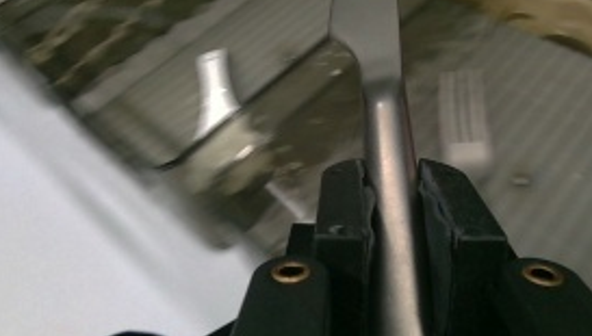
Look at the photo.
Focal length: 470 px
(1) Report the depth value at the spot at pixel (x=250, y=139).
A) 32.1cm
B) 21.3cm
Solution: B) 21.3cm
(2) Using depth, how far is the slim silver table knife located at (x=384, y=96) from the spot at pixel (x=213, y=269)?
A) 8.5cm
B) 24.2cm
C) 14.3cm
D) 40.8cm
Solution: C) 14.3cm
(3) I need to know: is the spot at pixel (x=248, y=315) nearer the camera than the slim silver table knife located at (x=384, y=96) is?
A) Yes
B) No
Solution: A) Yes
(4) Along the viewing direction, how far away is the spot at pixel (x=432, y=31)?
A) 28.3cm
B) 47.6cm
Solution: A) 28.3cm
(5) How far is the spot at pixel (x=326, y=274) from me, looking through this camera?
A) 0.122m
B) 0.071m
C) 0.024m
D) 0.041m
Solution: B) 0.071m
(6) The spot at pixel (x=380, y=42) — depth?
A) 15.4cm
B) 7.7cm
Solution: A) 15.4cm
